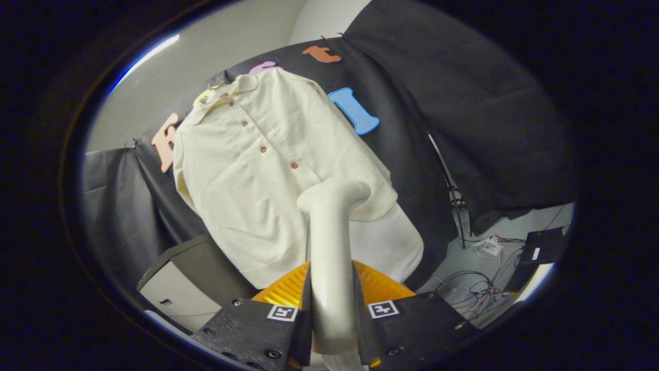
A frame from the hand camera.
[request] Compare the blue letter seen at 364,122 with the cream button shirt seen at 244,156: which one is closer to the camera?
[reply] the cream button shirt
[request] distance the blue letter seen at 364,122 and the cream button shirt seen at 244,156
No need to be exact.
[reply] 57cm
